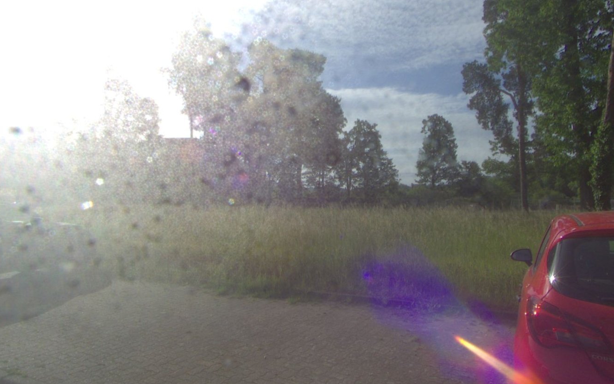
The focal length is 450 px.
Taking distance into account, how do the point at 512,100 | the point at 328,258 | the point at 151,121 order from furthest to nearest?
the point at 151,121 → the point at 512,100 → the point at 328,258

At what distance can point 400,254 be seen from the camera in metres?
9.50

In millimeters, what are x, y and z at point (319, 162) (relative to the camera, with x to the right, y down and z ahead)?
(1469, -3357, 54234)

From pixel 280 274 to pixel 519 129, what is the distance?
4191cm

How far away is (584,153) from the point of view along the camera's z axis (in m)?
25.5

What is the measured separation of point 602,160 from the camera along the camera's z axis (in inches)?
851

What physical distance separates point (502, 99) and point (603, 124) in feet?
80.9

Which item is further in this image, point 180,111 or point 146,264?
point 180,111

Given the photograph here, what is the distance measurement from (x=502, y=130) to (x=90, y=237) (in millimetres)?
42133

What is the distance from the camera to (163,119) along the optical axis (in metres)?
71.7

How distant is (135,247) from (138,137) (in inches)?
2437

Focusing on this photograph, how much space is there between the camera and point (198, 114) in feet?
175

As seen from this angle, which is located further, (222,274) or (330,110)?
(330,110)

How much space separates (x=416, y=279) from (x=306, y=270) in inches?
78.4

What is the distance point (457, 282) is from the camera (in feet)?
23.1

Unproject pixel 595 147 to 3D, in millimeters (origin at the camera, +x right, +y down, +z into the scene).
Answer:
(14643, -2168, 23579)

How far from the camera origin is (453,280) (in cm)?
711

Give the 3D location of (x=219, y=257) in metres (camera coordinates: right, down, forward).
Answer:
(-1.93, 1.38, 9.93)

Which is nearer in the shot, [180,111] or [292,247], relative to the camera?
[292,247]

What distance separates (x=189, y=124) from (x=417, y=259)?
160 ft

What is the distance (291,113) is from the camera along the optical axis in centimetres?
5696

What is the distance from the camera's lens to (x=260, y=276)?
7879 mm

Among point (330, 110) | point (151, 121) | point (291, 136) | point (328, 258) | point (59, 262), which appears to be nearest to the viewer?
point (328, 258)
